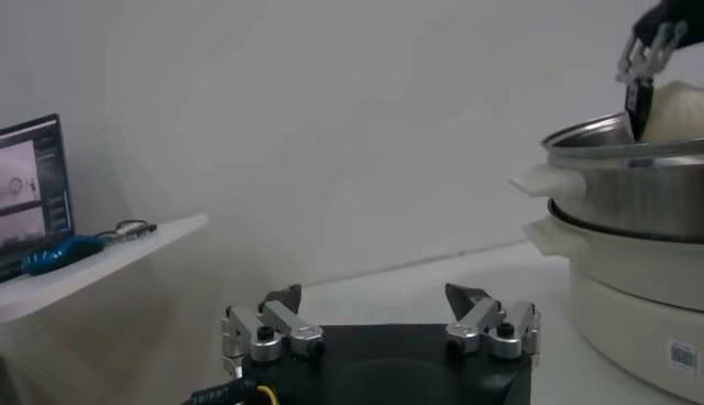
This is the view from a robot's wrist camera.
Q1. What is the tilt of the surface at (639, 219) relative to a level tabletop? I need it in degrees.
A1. 88

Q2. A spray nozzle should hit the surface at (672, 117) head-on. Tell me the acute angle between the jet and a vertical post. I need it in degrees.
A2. 73

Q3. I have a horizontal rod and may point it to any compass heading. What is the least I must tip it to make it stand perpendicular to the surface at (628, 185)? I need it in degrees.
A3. 4

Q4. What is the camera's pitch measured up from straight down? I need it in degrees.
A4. 79

